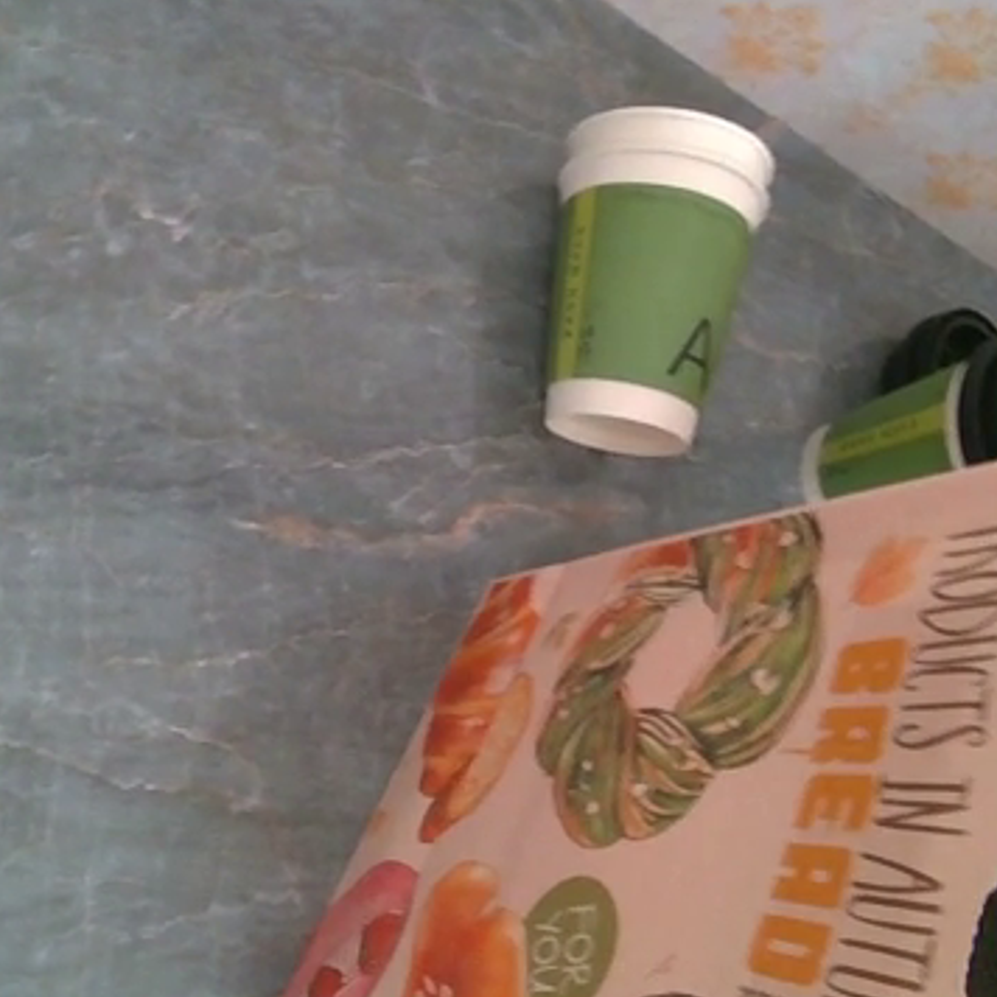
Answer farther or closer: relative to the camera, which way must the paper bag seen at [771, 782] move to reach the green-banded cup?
Farther.
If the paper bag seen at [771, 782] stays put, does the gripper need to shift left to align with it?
No.
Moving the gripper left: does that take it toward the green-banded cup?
No.
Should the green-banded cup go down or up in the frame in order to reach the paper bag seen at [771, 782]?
Down.
